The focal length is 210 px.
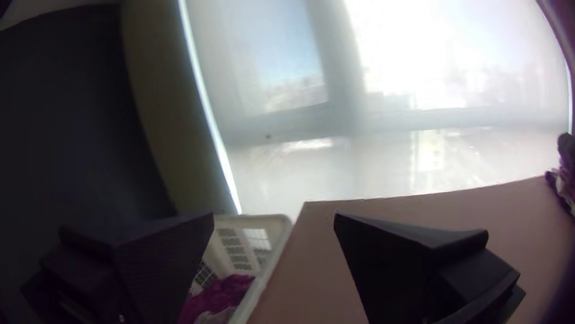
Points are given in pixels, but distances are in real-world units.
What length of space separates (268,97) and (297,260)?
1.771 feet

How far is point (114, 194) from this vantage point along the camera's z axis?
2.916 feet

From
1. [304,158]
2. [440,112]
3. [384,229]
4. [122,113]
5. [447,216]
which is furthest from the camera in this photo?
[122,113]

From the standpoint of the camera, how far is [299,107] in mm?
678

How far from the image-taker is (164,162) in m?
1.10

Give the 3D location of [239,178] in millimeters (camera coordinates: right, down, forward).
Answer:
(-149, 55, 907)

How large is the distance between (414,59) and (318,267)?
2.075 ft

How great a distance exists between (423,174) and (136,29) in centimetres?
155.1

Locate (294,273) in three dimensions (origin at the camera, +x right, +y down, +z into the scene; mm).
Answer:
(45, 219, 382)

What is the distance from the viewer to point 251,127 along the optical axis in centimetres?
78.0

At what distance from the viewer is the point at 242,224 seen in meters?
0.59

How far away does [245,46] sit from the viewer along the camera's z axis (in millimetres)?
655

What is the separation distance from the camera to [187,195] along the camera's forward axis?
1.12 metres

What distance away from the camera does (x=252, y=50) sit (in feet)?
2.14

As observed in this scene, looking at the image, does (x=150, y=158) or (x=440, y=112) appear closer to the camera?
(x=440, y=112)

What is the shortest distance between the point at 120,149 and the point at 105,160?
0.11m

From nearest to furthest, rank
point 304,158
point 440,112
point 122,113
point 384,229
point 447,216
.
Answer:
point 384,229, point 447,216, point 440,112, point 304,158, point 122,113

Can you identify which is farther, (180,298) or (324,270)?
(324,270)

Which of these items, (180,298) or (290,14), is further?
(290,14)

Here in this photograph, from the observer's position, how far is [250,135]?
0.80 m

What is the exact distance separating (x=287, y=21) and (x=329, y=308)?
776 mm

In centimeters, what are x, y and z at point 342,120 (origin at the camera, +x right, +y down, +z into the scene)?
(22.8, -14.7, 63.8)

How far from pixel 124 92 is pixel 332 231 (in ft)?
4.13
